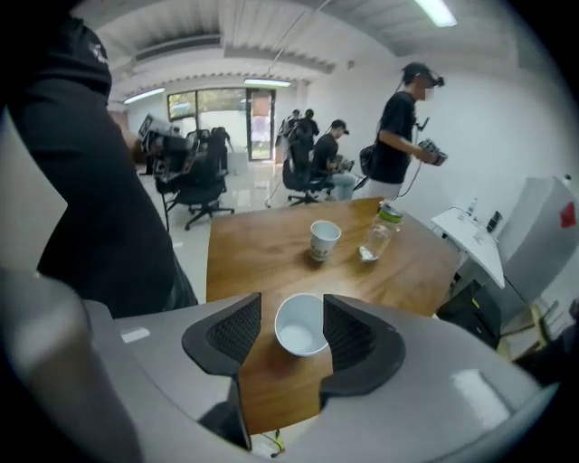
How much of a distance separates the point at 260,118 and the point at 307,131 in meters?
3.826

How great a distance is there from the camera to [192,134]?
3.799ft

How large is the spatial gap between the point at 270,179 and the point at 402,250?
3.086m

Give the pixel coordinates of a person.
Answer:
[399, 135]

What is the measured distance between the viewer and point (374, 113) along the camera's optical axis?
166.6cm

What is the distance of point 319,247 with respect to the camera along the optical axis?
321 mm

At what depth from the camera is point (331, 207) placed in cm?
60.7

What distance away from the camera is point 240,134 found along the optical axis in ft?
12.741

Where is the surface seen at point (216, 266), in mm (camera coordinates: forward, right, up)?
(317, -191, -97)

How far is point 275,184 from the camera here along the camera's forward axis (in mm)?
2888

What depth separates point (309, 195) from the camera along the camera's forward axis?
213.3 centimetres

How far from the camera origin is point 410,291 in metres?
0.279

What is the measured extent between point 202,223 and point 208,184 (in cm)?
50.1

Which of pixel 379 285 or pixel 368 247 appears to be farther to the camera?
pixel 368 247

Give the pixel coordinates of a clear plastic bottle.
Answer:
(377, 233)

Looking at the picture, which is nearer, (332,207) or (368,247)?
(368,247)

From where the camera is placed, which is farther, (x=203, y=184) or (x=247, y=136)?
(x=247, y=136)

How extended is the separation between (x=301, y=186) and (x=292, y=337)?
5.248 ft

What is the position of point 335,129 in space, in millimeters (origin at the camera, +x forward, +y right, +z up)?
(1510, 576, 1292)
